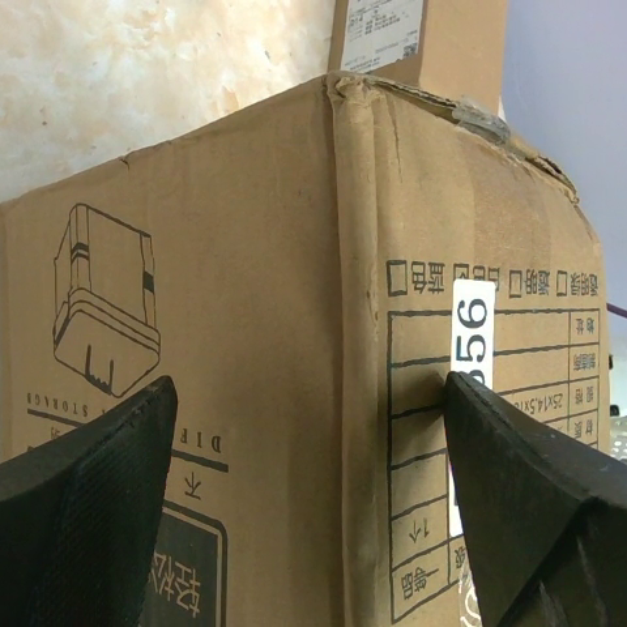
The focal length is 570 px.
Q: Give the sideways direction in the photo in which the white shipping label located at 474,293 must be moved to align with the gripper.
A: left
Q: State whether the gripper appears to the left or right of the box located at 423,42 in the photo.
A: left
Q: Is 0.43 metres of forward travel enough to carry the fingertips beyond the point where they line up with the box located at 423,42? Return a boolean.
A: true
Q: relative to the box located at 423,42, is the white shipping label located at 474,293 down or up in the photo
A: down
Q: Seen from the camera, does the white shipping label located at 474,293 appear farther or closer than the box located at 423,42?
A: closer
